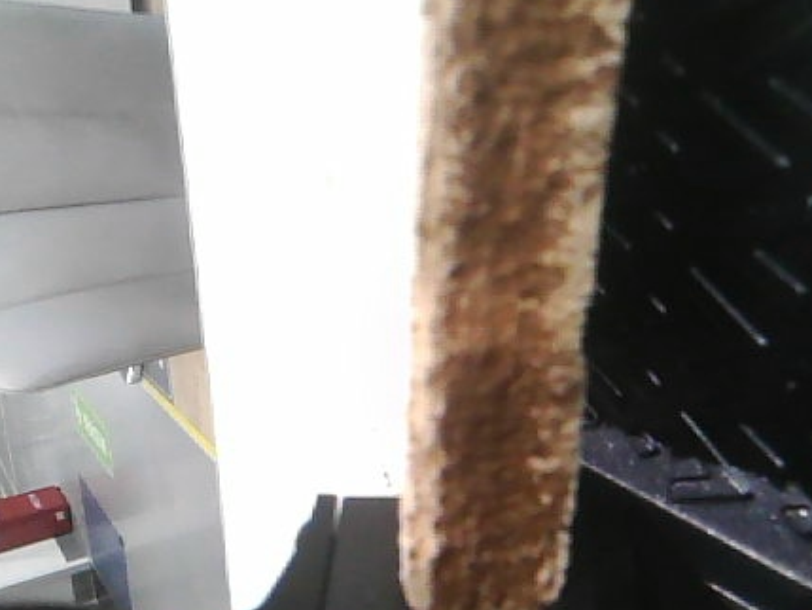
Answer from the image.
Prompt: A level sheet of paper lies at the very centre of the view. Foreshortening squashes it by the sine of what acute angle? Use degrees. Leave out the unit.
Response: 29

